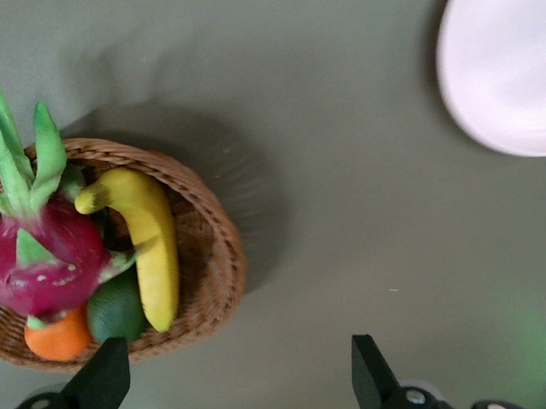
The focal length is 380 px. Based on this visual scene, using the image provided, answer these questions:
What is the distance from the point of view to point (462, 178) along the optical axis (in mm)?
358

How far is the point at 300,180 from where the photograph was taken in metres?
0.37

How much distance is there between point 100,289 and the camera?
36.8 centimetres

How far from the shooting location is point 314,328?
46.6 centimetres

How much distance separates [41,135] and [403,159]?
0.29 m

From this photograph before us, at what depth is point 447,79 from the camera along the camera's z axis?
0.29 meters

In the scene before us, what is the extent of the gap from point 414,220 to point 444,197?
0.04m

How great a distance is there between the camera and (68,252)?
0.989ft

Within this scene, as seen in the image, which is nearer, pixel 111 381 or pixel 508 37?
pixel 111 381

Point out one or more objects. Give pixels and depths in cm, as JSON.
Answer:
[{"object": "pink plate", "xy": [518, 67], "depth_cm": 29.6}, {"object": "wicker basket", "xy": [209, 262], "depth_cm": 39.7}, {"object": "banana", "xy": [152, 243], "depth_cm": 34.5}, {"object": "dragon fruit", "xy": [38, 262], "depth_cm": 27.7}]

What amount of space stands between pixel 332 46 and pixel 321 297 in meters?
0.27

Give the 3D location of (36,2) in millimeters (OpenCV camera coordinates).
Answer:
(-187, -160, 293)

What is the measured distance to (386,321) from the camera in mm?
455

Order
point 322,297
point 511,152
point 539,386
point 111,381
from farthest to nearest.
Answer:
1. point 539,386
2. point 322,297
3. point 511,152
4. point 111,381

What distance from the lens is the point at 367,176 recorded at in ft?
1.18

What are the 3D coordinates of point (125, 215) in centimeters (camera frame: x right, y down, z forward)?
(-12.5, 1.0, 31.7)

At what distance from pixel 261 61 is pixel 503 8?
182 mm

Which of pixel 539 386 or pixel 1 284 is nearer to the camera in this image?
pixel 1 284
